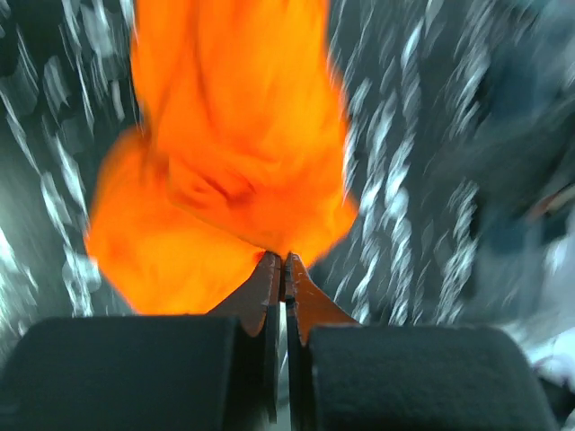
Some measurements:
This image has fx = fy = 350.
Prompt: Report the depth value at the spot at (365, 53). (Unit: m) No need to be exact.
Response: roughly 0.37 m

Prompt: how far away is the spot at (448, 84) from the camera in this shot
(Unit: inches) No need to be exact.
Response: roughly 17 in

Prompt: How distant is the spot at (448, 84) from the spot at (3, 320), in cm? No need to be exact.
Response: roughly 51 cm

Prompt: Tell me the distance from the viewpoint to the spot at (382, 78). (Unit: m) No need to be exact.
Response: roughly 0.39 m

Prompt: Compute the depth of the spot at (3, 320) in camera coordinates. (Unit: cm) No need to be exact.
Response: roughly 24 cm

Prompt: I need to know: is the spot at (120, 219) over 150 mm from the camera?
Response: yes

